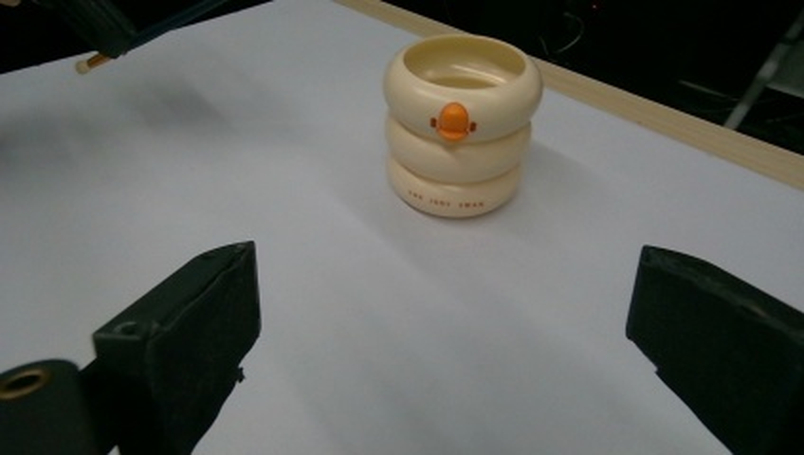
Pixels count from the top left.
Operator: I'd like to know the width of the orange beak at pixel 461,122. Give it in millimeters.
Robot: 18 millimeters
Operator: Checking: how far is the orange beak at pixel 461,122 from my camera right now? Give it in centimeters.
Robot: 23.3 centimeters
